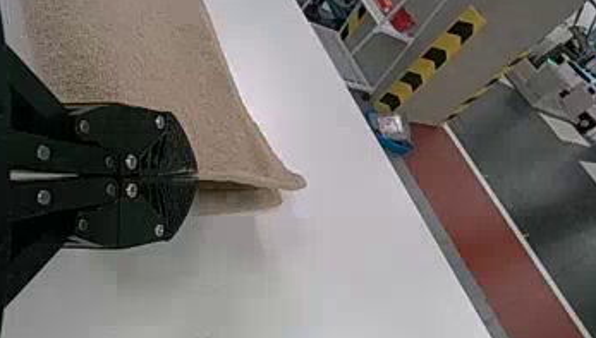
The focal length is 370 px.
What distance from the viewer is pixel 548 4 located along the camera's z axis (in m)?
1.979

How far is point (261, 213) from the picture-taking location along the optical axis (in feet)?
0.994

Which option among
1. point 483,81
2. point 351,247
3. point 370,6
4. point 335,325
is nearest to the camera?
point 335,325

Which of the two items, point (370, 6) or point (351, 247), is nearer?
point (351, 247)

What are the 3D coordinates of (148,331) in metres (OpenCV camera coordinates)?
(-0.082, 0.090, 0.209)

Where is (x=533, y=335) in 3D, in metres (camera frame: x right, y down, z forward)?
(1.302, 0.923, 1.956)

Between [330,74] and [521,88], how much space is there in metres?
6.551

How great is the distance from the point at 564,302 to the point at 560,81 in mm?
4552

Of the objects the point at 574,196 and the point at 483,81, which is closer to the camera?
the point at 483,81

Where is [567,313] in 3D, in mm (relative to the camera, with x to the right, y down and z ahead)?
(1768, 947, 2304)

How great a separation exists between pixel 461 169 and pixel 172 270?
9.116ft

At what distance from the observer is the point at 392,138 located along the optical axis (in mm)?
2114

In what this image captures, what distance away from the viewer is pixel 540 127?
16.595ft

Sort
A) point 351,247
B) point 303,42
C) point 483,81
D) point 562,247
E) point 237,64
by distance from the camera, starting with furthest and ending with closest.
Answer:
point 562,247, point 483,81, point 303,42, point 237,64, point 351,247

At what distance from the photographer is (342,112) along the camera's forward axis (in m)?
0.460

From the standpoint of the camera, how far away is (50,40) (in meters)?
0.291

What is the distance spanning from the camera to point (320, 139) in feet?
1.323

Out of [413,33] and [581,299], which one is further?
[581,299]

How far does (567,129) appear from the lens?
6329mm

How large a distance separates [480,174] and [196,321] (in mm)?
3011

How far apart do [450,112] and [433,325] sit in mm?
2629

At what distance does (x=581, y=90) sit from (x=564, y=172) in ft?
11.712

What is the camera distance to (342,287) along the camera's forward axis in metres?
0.300
